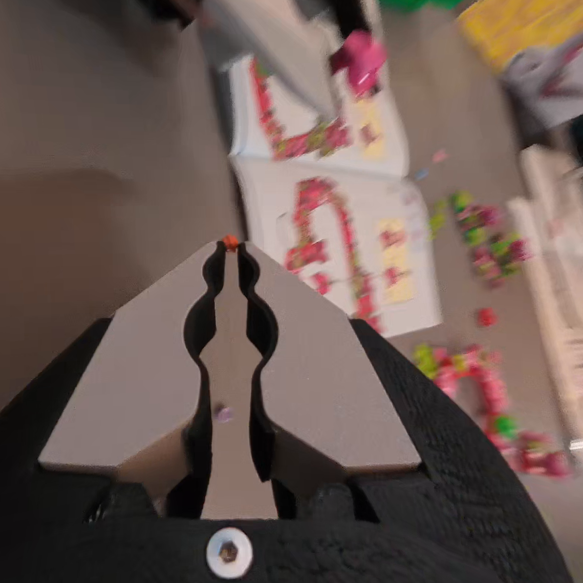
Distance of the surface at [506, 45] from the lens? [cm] 50.2 cm
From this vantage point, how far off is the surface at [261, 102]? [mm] 237 mm
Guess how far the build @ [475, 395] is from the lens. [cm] 34.6 cm
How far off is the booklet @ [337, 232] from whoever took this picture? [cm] 26.8 cm
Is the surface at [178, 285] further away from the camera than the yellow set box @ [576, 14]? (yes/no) no
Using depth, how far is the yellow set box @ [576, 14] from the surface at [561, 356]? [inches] 14.4 in
